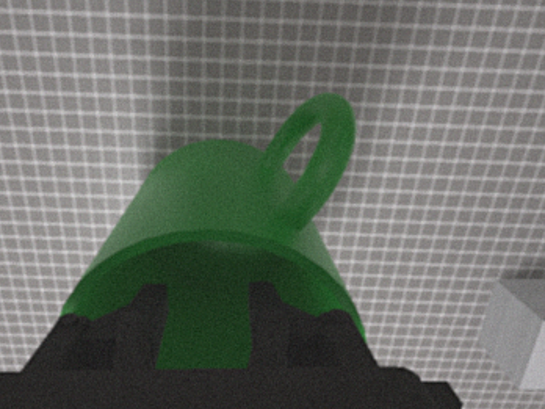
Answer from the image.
> Which object, the spot at pixel (35, 110) or the mug at (232, 212), has more distance to the camera?
the spot at pixel (35, 110)
> Quick one: depth of the spot at pixel (80, 187)? Give it in millimetres.
approx. 190 millimetres
> Estimate the camera's range to the spot at pixel (497, 353). Give it in millimetres.
approx. 232 millimetres
> Guess how far the spot at pixel (185, 284) is from the lens. Give it in millimetres.
approx. 211 millimetres
